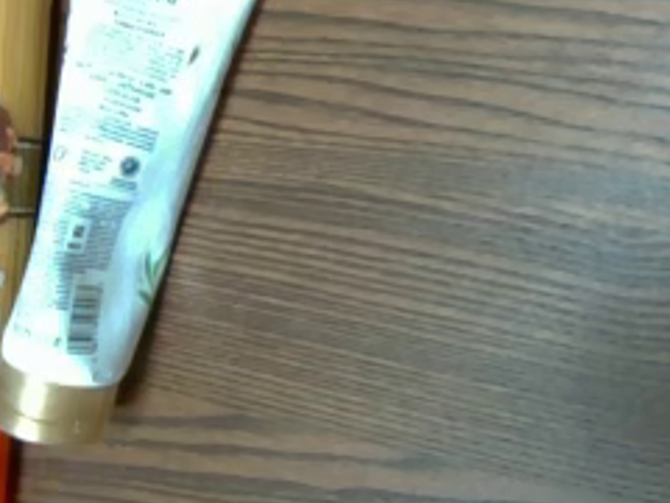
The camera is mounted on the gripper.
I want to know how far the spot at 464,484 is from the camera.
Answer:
approximately 0.321 meters
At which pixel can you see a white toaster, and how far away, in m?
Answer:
I don't see the white toaster anywhere in the frame.
